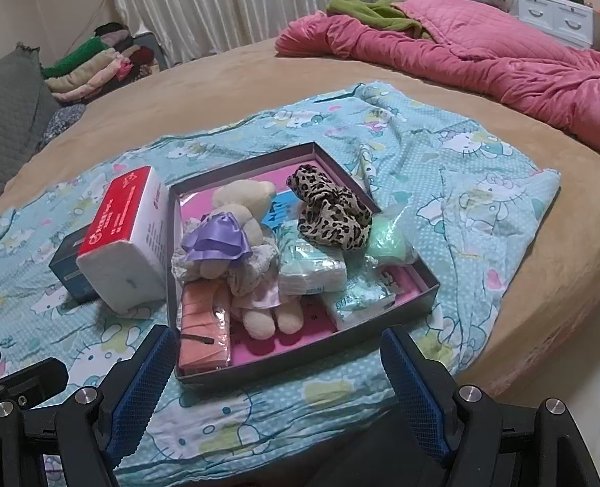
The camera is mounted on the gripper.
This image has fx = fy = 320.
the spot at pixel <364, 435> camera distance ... 21.8 cm
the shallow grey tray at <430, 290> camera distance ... 24.2 cm
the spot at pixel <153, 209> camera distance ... 35.2 cm
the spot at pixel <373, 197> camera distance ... 36.3 cm
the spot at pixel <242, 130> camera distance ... 62.6 cm
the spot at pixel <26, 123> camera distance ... 102.0 cm
